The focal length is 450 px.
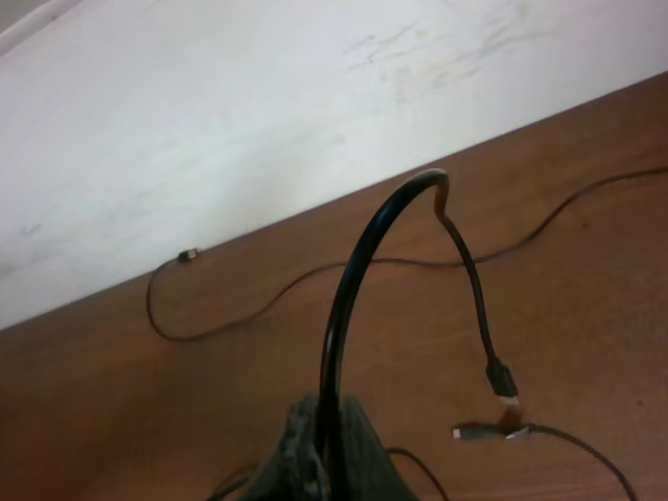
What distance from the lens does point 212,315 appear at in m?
0.647

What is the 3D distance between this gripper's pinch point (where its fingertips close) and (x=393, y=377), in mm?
417

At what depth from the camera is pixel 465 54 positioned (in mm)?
476

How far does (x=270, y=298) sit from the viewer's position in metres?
0.616

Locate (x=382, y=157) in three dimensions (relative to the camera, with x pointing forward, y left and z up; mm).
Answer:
(592, -63, 121)

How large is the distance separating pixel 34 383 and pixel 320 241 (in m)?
0.550

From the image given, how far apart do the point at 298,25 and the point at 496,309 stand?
1.146 ft

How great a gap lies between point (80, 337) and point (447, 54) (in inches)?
27.72

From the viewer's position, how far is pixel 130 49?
42.6cm

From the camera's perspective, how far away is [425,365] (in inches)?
19.09

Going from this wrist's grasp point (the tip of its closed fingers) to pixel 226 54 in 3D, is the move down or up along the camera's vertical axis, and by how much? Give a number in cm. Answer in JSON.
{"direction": "up", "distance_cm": 22.8}

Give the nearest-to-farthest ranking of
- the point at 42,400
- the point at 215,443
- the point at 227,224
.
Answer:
1. the point at 215,443
2. the point at 227,224
3. the point at 42,400

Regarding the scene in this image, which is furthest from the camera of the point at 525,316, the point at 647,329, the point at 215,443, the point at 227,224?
the point at 227,224

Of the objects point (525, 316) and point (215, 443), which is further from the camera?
point (215, 443)

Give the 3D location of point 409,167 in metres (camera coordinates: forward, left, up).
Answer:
(0.614, -0.103, 0.112)

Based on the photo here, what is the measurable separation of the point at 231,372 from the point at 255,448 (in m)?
0.105

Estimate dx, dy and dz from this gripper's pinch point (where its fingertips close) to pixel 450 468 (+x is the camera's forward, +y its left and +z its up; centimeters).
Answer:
(33.3, -11.1, -17.3)

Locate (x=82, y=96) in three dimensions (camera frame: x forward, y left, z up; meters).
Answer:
(0.463, 0.260, 0.159)

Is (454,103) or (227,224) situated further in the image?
(227,224)

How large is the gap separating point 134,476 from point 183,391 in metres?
0.117

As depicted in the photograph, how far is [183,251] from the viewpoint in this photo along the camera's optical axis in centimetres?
71.8

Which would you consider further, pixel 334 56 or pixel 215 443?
pixel 215 443

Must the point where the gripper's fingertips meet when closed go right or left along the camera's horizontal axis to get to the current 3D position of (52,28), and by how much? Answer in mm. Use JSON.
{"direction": "left", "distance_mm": 254}

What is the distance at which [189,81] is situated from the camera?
463 mm

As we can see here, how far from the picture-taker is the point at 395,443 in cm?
46.0

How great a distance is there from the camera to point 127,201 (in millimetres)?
606

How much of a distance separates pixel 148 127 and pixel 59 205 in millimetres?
196
